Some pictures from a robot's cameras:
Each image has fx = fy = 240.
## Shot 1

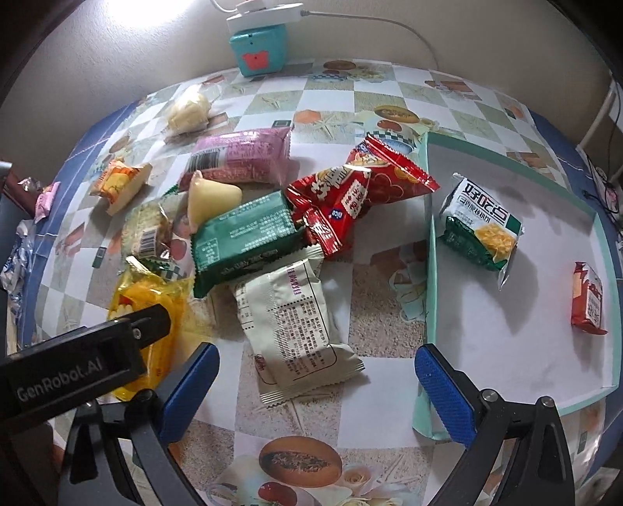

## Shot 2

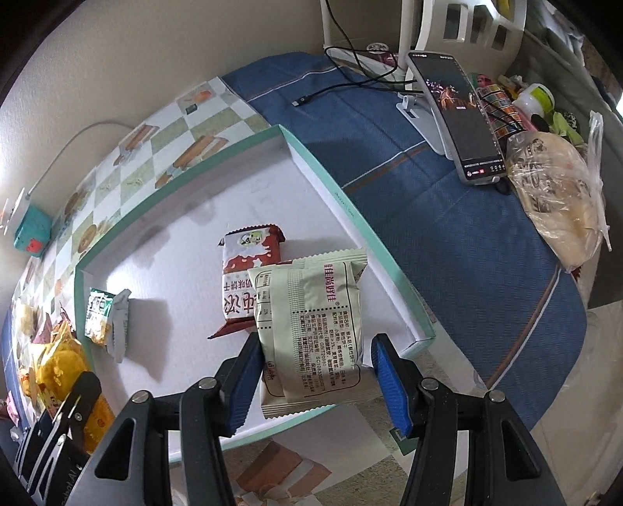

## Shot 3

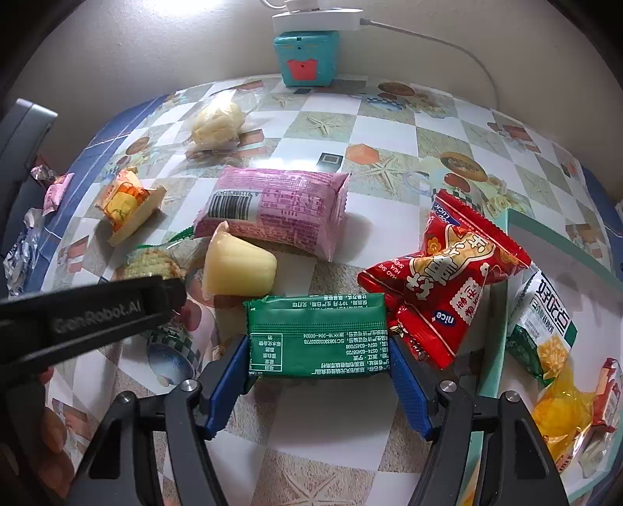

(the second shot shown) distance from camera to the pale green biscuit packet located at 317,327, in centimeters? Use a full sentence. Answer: The camera sees the pale green biscuit packet located at 317,327 at a depth of 10.9 cm.
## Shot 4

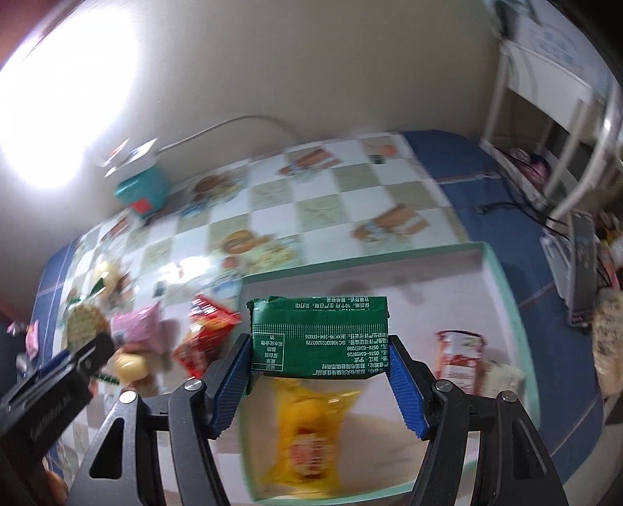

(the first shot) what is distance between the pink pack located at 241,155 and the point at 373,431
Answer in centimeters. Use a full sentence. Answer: In the real scene, the pink pack located at 241,155 and the point at 373,431 are separated by 21.7 cm, point to point.
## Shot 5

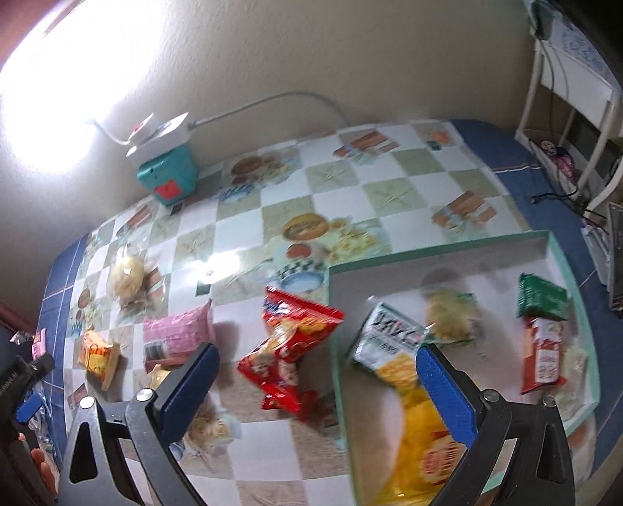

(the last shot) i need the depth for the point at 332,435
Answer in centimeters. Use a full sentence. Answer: By my estimate, the point at 332,435 is 17.0 cm from the camera.
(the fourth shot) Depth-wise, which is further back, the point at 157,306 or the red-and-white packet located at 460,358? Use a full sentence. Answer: Of the point at 157,306 and the red-and-white packet located at 460,358, the one with the larger depth is the point at 157,306.
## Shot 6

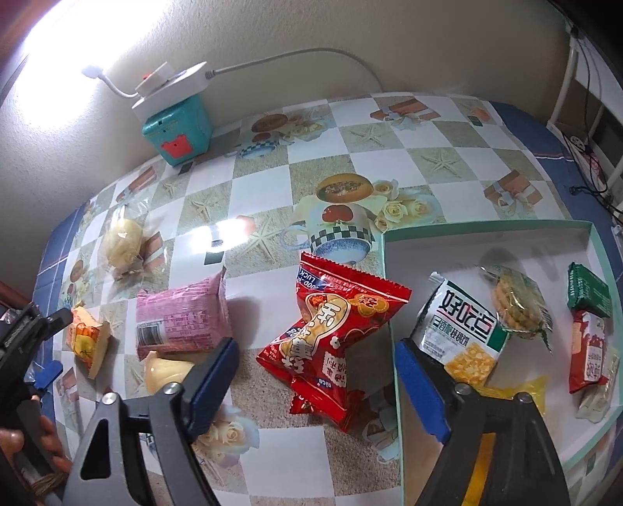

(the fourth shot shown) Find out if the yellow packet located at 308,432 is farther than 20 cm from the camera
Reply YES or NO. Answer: NO
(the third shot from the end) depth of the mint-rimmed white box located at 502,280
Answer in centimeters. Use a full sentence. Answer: From where the picture was taken, the mint-rimmed white box located at 502,280 is about 21.1 cm away.
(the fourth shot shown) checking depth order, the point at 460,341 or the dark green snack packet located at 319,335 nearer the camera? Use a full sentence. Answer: Of the point at 460,341 and the dark green snack packet located at 319,335, the lower depth value goes to the dark green snack packet located at 319,335.
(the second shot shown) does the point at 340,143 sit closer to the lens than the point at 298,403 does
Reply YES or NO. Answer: NO
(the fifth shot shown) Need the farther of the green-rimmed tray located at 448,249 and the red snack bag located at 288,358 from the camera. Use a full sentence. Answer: Of the pair the green-rimmed tray located at 448,249 and the red snack bag located at 288,358, the one farther out is the green-rimmed tray.
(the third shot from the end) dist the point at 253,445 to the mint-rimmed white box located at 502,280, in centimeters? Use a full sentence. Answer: The actual distance between the point at 253,445 and the mint-rimmed white box located at 502,280 is close to 31.6 cm.
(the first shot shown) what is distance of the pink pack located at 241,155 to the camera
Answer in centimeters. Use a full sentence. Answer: The camera is separated from the pink pack located at 241,155 by 16.4 cm.
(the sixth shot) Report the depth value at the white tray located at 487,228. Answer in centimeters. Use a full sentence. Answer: Looking through the camera, the white tray located at 487,228 is about 15.6 cm away.
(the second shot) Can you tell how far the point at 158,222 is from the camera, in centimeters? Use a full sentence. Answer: Measured from the camera, the point at 158,222 is 21.2 cm away.
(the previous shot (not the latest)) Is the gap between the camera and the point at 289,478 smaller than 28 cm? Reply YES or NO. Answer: YES
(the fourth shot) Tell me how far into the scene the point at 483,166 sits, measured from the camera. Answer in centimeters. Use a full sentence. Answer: Seen from the camera, the point at 483,166 lies at a depth of 34.5 cm.
